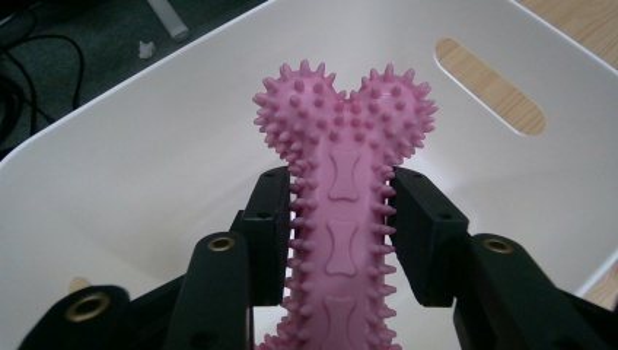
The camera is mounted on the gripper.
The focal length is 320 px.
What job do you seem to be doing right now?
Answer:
I seem to be moving a toy into or out of a tub.
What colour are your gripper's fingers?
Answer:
Black
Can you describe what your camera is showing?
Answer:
A black gripper holds a pink, spiky bone-shaped toy over a white tub with a handle cutout, with dark flooring and cables at the upper left and a light wood surface at the right.
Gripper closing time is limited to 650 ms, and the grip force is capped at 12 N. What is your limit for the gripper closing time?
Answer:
The gripper closing time is limited to 650 ms.
Tell me how far into the scene the pink spiky bone located at (343, 197) sits, measured from the camera. [inches]
Answer:
About 3 in
Find the distance between the white tub located at (131, 181) and the camera. [inches]
Answer:
About 8 in
